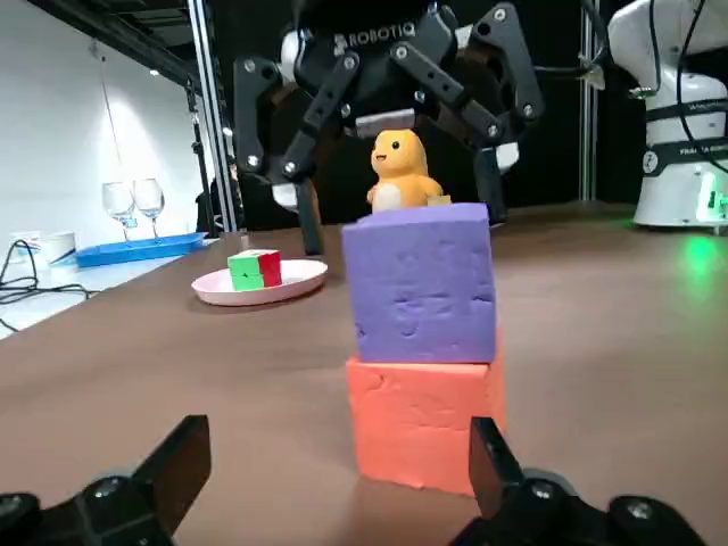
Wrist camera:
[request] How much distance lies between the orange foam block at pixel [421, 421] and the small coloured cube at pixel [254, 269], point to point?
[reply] 0.410 meters
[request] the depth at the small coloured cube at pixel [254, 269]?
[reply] 0.563 meters
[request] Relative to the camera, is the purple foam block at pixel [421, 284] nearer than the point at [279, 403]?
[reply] yes
